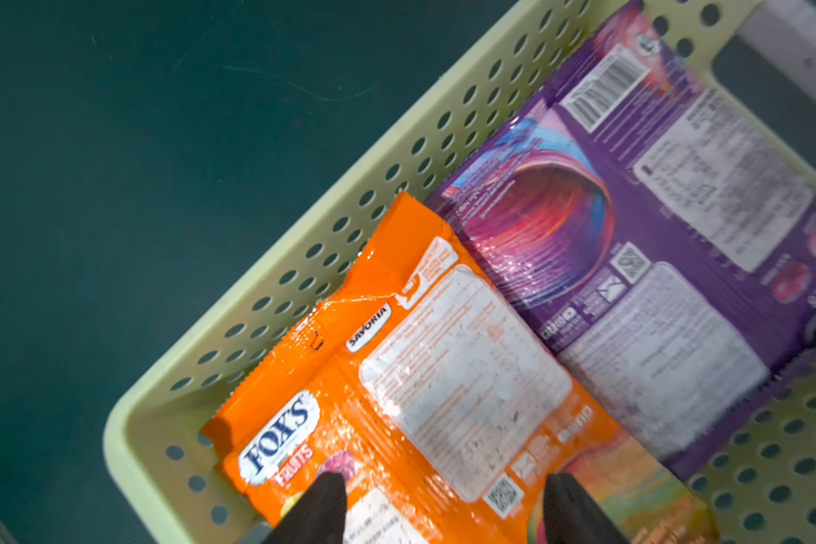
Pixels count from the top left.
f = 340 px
If the image were rotated by two quarter turns, would the basket at column 277, row 295 sit on the left or right? Answer: right
If I flick the basket at column 277, row 295 sideways toward whichever left-or-right border of the image is closest, does it go left or right? Answer: left
